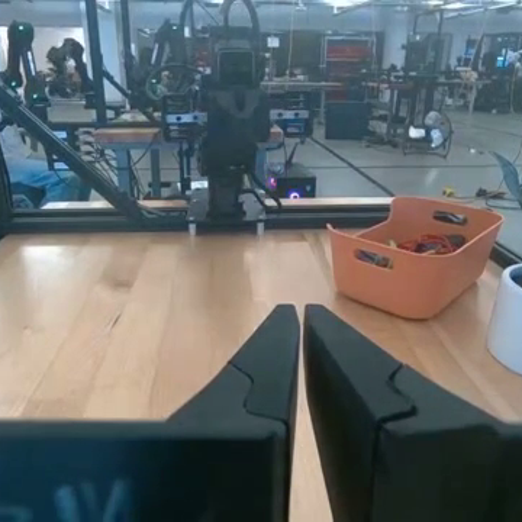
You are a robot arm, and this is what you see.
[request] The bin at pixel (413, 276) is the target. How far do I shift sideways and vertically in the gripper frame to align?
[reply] right: 14.9 cm / down: 12.3 cm
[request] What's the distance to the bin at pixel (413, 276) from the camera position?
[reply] 46.4 cm
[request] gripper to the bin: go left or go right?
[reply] right
